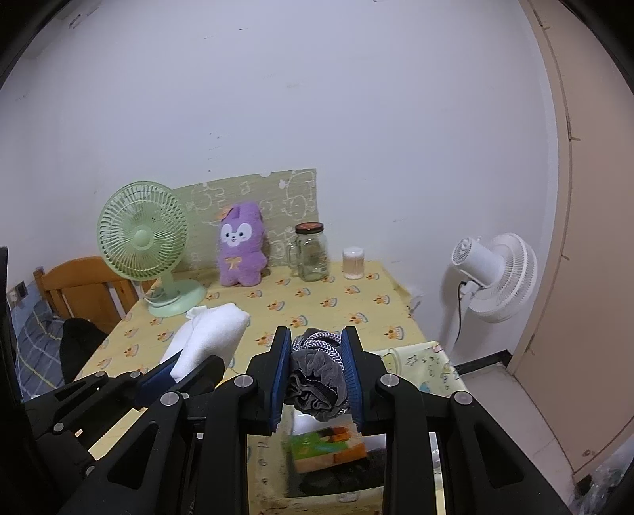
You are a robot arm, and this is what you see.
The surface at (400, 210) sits 68.9 cm from the camera.
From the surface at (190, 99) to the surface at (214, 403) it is 77.5 cm.
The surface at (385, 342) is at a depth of 40.4 cm.
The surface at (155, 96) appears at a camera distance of 47.8 cm.
